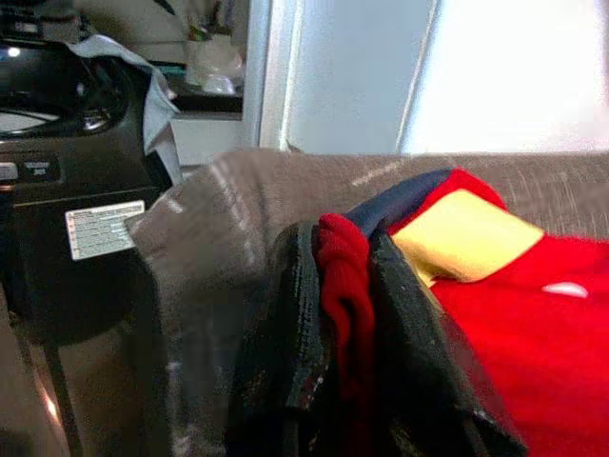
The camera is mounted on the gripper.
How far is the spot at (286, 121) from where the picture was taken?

31.8 cm

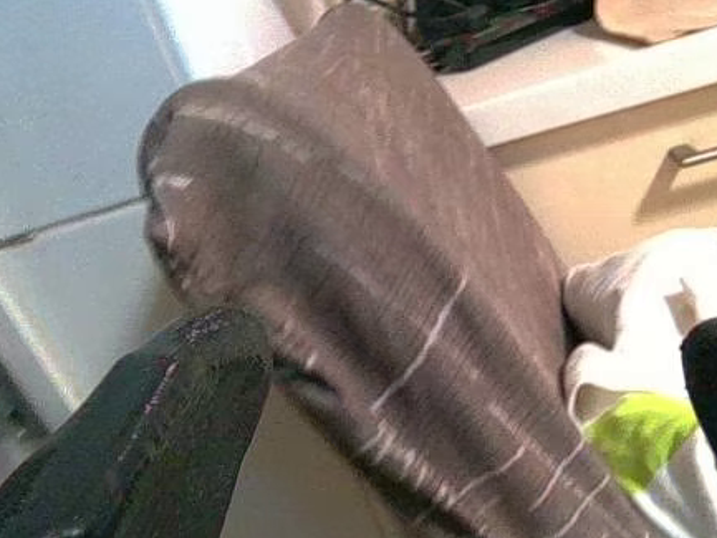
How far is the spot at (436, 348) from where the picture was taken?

19.1 cm

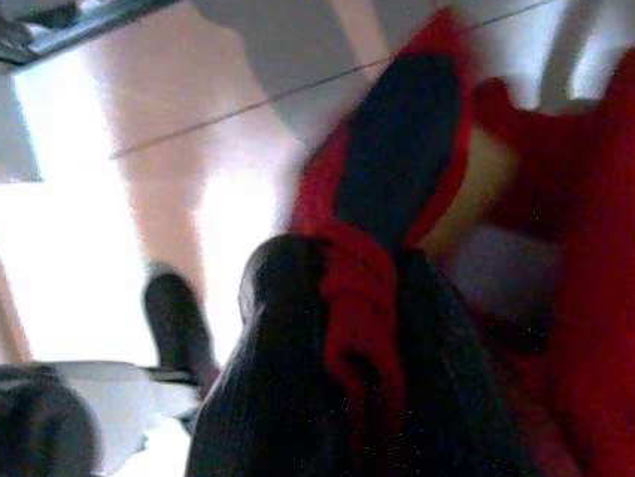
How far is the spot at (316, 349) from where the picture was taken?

6.5 cm

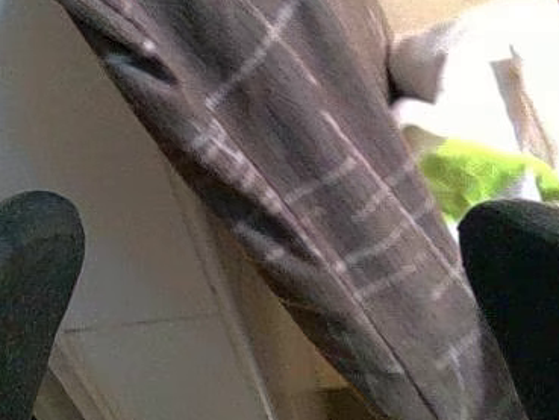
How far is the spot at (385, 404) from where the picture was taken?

26.6 cm

